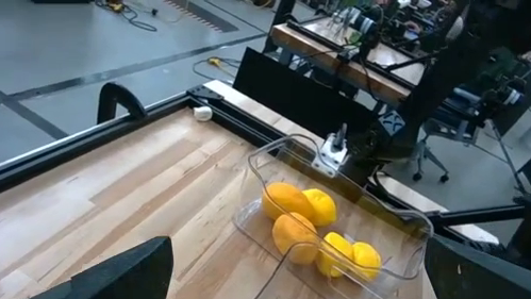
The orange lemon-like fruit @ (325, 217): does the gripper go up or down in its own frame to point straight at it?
down
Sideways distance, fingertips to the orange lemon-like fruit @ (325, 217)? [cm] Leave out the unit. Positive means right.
7.1
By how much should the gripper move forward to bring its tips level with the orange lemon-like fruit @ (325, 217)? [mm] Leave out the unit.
394
